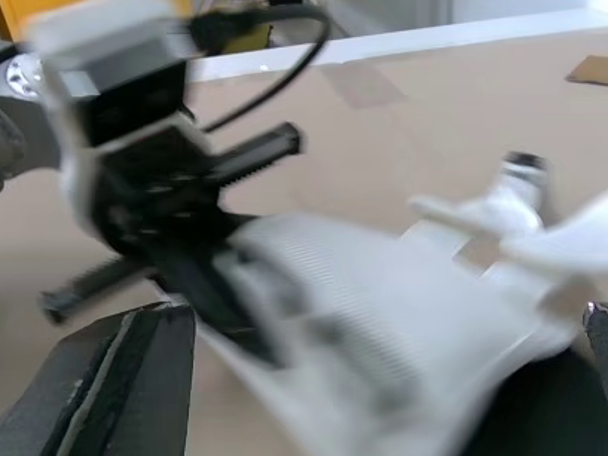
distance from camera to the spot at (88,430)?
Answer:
~6.2 cm
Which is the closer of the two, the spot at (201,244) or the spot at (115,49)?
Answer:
the spot at (115,49)
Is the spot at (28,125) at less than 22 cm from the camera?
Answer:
no
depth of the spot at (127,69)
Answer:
~19.7 cm
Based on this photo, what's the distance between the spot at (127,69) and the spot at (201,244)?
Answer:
~7.1 cm
